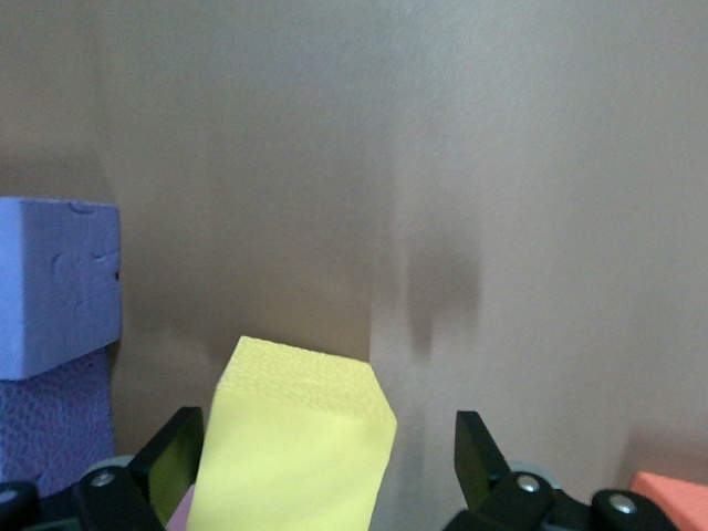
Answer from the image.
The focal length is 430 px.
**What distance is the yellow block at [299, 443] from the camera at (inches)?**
5.0 in

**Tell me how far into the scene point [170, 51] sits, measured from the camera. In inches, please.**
7.2 in

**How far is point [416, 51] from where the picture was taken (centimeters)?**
18.3 cm

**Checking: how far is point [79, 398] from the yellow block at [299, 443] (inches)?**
4.3 in

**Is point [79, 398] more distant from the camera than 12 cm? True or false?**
true

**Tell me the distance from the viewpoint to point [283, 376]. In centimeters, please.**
15.2 cm

